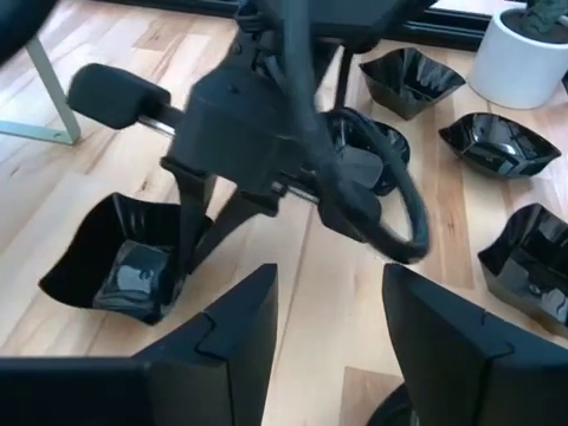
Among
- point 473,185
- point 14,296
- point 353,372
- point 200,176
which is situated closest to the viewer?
point 200,176

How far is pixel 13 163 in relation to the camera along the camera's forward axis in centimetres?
35.6

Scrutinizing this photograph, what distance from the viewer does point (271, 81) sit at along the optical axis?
19.4 cm

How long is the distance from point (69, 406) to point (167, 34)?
21.88 inches

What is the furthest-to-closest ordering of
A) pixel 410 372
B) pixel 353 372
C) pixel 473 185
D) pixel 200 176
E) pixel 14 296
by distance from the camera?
1. pixel 473 185
2. pixel 14 296
3. pixel 353 372
4. pixel 200 176
5. pixel 410 372

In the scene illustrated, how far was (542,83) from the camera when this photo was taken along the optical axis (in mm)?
403

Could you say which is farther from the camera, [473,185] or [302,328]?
[473,185]

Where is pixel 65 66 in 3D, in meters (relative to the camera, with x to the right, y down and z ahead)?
(-0.257, -0.172, 0.459)

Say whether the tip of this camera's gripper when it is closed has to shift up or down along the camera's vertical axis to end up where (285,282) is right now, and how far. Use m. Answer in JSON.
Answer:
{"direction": "down", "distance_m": 0.031}

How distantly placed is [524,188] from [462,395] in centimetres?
34.7

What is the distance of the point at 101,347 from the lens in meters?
0.25

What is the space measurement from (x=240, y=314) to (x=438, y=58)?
0.52m

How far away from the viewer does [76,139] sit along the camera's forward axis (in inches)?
14.83

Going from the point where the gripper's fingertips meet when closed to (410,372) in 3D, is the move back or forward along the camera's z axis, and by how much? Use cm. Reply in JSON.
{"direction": "back", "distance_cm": 2.3}

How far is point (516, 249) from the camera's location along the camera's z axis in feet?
0.98

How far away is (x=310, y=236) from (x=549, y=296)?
186 mm

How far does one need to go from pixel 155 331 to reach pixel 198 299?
1.35 inches

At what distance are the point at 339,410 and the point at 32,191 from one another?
30.4 centimetres

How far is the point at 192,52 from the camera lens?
48.7cm

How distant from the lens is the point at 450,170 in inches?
14.20

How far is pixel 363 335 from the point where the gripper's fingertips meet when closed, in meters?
0.17

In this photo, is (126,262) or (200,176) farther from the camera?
(126,262)

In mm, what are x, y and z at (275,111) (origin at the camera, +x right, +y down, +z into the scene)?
(-4, -44, 166)

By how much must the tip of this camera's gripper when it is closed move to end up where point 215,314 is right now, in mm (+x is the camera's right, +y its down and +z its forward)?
(-27, -1, -35)

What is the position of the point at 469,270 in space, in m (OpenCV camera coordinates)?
(0.144, 0.045, 0.292)

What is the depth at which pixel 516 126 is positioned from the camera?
0.37m

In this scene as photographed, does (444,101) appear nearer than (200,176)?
No
